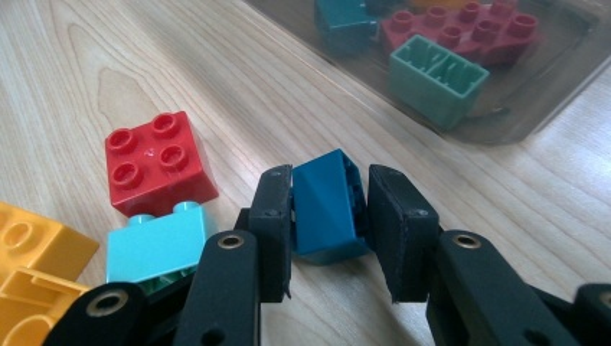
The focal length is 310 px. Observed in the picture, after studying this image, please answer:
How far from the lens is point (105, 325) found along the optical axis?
0.165 feet

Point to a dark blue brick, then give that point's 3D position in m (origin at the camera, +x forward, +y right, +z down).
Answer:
(327,206), at (0.084, 0.006, 0.009)

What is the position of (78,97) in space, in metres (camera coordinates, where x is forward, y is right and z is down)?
(0.160, -0.116, -0.039)

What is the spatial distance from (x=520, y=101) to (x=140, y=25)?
20.6 cm

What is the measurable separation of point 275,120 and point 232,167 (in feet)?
0.097

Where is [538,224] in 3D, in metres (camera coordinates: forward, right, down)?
(0.106, 0.080, 0.018)

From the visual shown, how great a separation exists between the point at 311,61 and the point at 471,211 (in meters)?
0.102

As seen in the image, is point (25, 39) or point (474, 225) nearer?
point (474, 225)

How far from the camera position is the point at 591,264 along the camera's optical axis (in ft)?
0.322

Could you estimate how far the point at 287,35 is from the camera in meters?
0.172

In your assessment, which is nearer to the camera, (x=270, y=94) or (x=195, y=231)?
(x=195, y=231)

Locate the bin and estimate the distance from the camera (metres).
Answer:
[505, 108], 0.119 metres

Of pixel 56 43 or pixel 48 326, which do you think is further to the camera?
pixel 56 43

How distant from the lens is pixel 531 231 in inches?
4.15

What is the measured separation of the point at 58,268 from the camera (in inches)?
3.99

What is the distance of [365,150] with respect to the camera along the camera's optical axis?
0.128 m

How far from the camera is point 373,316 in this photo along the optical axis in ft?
0.313

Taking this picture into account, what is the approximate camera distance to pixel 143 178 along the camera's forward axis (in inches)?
4.17

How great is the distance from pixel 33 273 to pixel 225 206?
0.058 m
